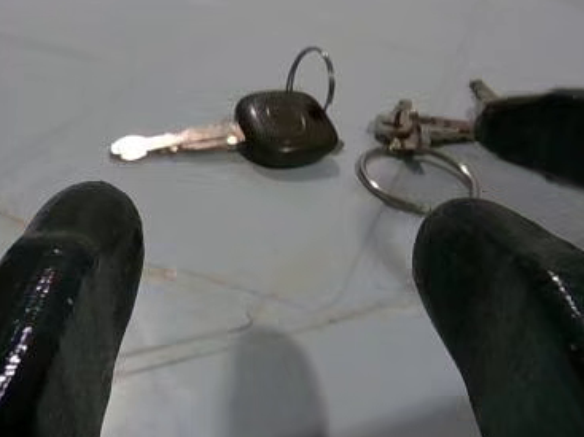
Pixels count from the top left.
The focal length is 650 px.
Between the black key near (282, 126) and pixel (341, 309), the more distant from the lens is the black key near (282, 126).
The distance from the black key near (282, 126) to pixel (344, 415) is 11 cm.
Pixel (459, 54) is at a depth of 34 cm.
